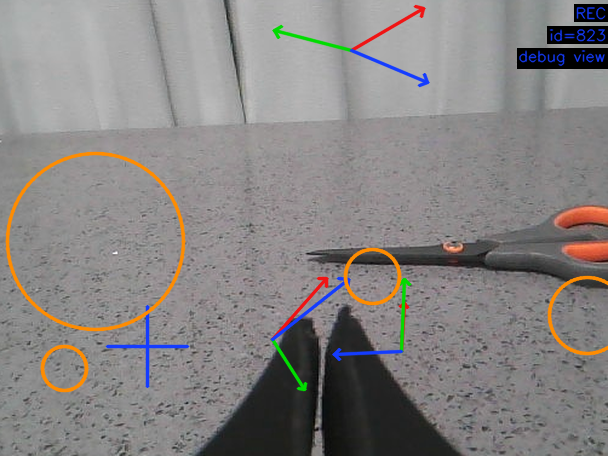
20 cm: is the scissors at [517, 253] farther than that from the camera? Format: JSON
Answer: {"answer": true}
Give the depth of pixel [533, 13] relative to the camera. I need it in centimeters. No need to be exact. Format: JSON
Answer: {"answer_cm": 56}
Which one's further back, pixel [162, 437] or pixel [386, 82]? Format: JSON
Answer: {"answer": "pixel [386, 82]"}
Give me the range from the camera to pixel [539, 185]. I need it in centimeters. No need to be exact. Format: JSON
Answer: {"answer_cm": 42}
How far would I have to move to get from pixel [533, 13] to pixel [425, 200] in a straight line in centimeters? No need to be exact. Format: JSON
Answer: {"answer_cm": 28}
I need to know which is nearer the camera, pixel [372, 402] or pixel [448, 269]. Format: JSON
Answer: {"answer": "pixel [372, 402]"}
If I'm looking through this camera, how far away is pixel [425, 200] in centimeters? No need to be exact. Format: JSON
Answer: {"answer_cm": 41}
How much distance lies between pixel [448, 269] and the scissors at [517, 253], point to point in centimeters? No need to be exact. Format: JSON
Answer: {"answer_cm": 4}
